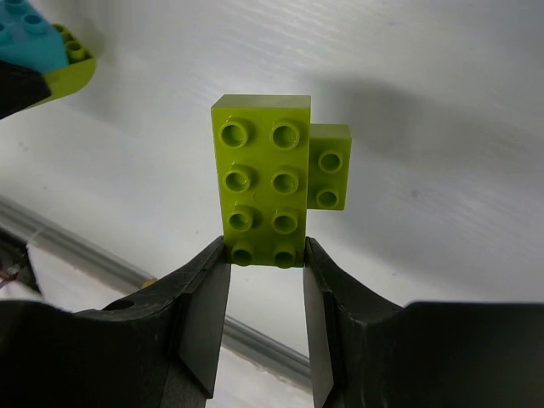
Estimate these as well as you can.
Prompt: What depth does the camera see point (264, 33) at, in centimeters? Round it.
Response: approx. 16 cm

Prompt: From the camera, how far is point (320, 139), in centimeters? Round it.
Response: approx. 12 cm

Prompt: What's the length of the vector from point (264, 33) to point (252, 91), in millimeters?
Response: approx. 30 mm

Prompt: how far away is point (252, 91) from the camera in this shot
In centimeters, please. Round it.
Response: approx. 18 cm

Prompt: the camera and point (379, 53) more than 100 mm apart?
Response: yes

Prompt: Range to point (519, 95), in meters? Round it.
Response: approx. 0.14 m

